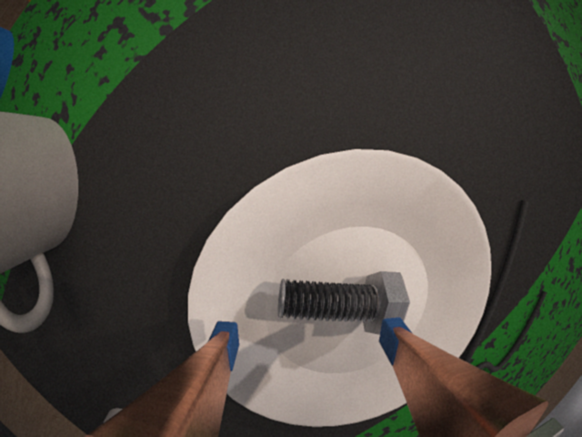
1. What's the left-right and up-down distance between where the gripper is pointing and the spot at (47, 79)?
6.7 in to the left, 5.4 in up
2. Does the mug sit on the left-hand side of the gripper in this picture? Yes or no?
Yes
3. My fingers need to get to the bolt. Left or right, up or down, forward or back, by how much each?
0.7 in to the right, 0.3 in up, 0.7 in forward
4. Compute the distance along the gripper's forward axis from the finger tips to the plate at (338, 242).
1.5 in
